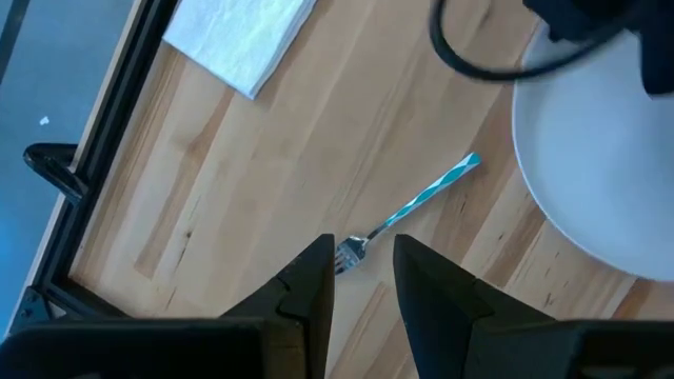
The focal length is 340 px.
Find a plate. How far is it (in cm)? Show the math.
Position in the image: (593, 130)
Edges: (593, 55), (593, 256)
Apparent size = 256 - 55 = 201 px
Actual size ≈ 17.1 cm
Distance from the camera = focal length × actual size / apparent size = 340 × 17.1 / 201 = 28.9 cm
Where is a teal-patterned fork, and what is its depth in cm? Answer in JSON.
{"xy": [350, 254], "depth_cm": 32.0}
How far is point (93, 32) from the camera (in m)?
1.302
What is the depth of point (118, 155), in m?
0.362
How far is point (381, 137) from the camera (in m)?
0.319
